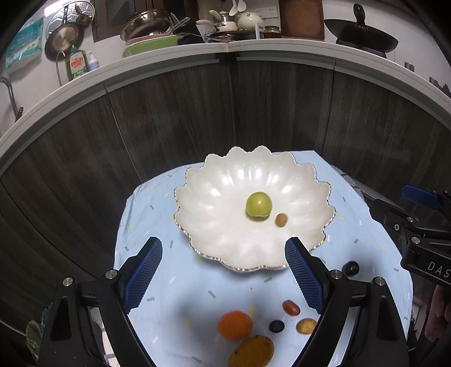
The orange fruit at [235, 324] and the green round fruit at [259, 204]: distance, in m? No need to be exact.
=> Best guess: 0.20 m.
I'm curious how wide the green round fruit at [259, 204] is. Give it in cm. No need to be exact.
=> Probably around 5 cm.
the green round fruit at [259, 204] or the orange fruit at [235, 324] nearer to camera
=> Should be the orange fruit.
